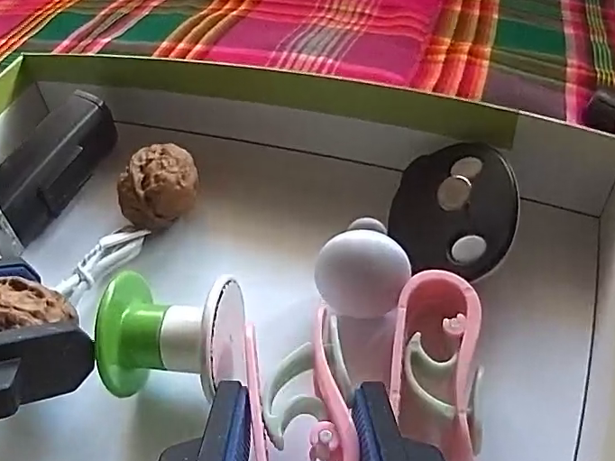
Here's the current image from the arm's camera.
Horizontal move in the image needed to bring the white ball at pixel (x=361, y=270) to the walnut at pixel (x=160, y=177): left.
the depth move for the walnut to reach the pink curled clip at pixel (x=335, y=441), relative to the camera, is closer
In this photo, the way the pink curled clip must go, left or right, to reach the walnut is left.
